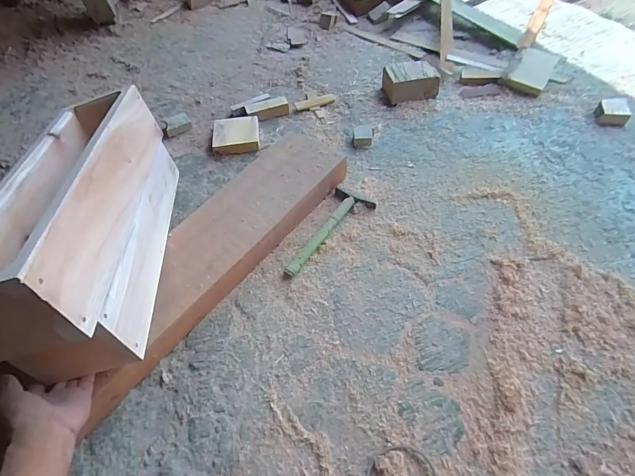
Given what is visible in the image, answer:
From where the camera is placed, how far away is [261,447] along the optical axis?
547mm

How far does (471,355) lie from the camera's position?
61.0 cm

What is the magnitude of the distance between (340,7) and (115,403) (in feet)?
4.318

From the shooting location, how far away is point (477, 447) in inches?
21.04

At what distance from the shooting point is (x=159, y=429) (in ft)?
1.868

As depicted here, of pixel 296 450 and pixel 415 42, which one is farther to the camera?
pixel 415 42

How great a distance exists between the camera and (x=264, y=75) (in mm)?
1120

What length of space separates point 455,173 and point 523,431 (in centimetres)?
49.8

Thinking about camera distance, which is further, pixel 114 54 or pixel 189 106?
pixel 114 54

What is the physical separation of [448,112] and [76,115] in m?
0.819

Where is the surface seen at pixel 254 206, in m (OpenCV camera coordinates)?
(-0.121, -0.059, 0.725)

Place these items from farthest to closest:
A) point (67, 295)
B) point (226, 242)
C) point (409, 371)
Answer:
point (226, 242)
point (409, 371)
point (67, 295)

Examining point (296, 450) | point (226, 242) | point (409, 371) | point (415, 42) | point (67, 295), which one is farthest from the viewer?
point (415, 42)

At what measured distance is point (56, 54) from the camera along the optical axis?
48.75 inches

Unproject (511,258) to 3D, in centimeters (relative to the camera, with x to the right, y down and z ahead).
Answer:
(33.8, 3.6, 70.4)

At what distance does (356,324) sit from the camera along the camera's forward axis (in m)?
0.650

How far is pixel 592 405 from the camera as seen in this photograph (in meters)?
0.563

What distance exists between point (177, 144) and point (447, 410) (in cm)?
83.7

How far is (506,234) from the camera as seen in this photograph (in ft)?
2.428

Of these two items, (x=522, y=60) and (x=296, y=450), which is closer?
(x=296, y=450)

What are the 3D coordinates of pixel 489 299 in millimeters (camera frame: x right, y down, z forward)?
(282, 102, 660)

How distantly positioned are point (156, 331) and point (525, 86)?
98.2 centimetres

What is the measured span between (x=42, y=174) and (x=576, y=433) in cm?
85.3
